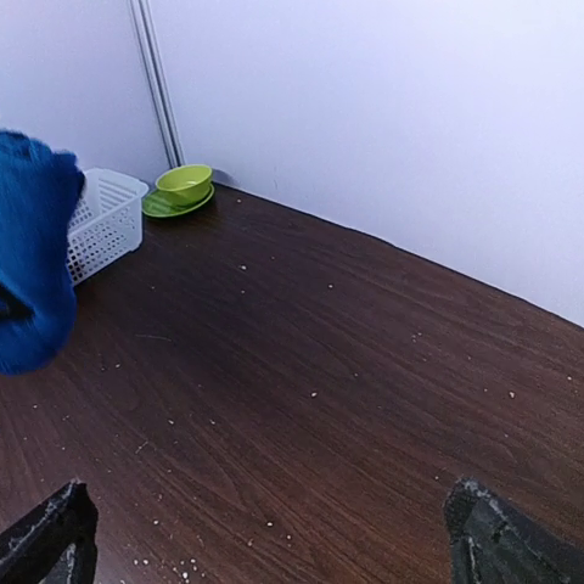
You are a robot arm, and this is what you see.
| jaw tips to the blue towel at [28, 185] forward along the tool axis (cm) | 11.1 |
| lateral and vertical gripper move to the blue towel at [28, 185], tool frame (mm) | 114 left / 64 up |
